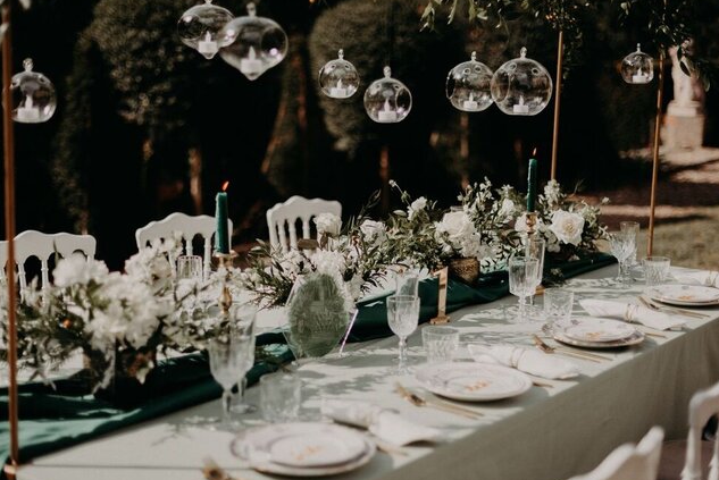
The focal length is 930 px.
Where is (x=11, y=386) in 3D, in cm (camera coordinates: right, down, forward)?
(-70, 30, 187)

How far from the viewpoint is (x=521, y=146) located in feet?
28.9

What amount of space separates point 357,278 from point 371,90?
774 millimetres

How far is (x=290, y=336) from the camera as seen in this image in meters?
2.55

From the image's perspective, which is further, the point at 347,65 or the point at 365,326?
the point at 347,65

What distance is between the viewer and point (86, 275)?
81.9 inches

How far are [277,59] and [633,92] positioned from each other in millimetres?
8145

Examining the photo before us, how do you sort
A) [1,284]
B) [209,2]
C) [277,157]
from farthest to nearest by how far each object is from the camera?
[277,157] > [209,2] > [1,284]

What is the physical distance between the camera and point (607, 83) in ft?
31.1

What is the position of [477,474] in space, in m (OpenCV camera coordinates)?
(0.26, 0.53, 2.08)

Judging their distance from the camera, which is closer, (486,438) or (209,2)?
(486,438)

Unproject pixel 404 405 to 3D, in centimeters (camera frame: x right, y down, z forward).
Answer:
(11, 39, 220)

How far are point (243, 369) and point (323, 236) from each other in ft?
3.38

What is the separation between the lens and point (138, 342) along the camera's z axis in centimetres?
209

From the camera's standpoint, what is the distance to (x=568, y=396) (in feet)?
7.65

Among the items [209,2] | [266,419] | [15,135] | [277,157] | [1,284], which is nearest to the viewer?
[266,419]

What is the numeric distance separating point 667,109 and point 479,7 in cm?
868

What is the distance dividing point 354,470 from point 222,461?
273 millimetres

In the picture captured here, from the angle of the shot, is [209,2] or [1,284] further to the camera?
[209,2]

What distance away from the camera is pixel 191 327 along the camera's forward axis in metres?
2.20

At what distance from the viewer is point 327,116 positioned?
7654 millimetres

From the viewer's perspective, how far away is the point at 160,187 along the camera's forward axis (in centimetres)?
665

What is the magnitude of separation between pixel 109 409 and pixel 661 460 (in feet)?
4.98
